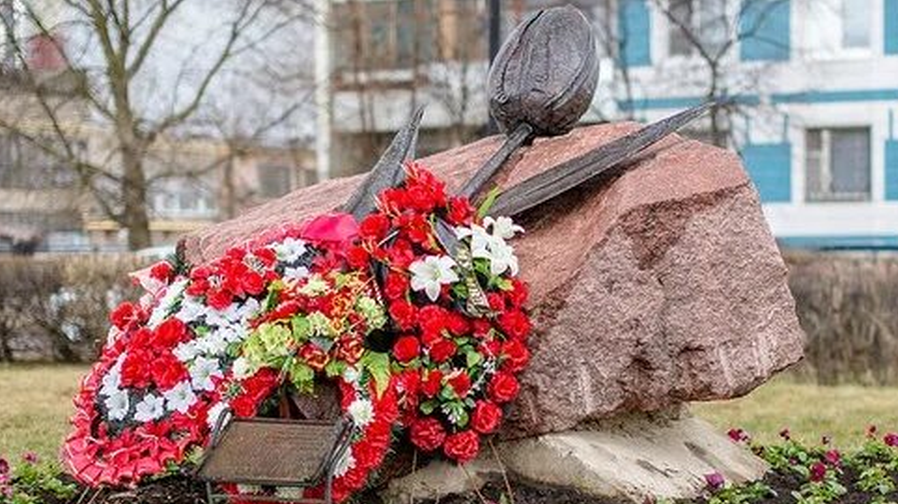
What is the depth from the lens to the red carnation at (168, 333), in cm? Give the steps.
Opposite edges: (154, 333), (187, 333)
Physical span parallel to the image plane ≈ 15.9 cm
Span in pixels = 187 − 154 = 33 px
Focal length ≈ 1570 px
Distance = focal length × physical span / span in pixels = 1570 × 15.9 / 33 = 756.5 cm
